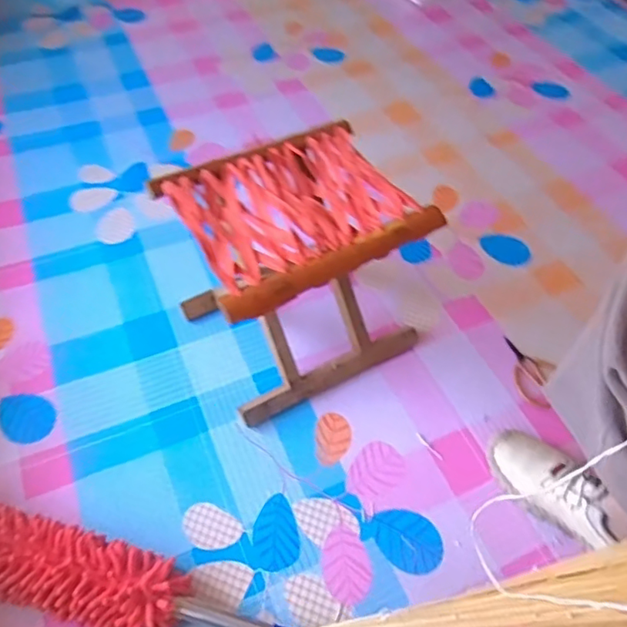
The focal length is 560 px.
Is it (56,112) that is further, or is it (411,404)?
(56,112)

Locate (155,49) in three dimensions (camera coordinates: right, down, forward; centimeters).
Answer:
(-35.7, -59.7, 126.6)

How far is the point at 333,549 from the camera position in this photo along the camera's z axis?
2.176ft

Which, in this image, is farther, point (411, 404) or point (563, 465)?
point (411, 404)

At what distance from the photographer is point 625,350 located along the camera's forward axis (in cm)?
46.5

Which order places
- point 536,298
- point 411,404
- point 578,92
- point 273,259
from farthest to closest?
point 578,92, point 536,298, point 411,404, point 273,259

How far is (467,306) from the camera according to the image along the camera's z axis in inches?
34.79

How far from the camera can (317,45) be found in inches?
51.05

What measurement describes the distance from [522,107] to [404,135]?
0.814ft

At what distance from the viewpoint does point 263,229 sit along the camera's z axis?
0.642 m

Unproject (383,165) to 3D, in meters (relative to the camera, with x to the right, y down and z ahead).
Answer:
(0.137, -0.288, 1.086)

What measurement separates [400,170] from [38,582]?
2.869 feet

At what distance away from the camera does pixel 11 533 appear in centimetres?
59.5

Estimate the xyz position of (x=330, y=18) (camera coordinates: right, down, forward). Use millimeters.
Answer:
(42, -723, 1369)

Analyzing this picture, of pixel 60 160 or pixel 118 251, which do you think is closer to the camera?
pixel 118 251

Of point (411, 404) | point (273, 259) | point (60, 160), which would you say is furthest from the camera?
point (60, 160)

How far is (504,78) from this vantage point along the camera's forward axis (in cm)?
125.5

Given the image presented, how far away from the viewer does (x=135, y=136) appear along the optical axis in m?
1.095

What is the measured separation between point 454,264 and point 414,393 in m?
0.264

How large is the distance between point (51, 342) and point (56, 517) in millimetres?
259

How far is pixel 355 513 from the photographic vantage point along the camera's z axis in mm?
691

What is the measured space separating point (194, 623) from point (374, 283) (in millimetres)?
539

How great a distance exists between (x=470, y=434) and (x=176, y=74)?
38.42 inches
